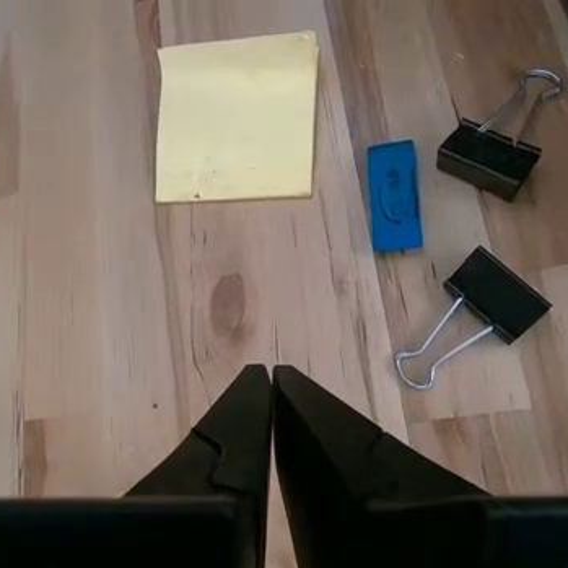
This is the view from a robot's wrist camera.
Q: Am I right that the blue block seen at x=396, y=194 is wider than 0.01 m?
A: yes
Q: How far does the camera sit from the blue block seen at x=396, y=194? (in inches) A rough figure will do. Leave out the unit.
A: 8
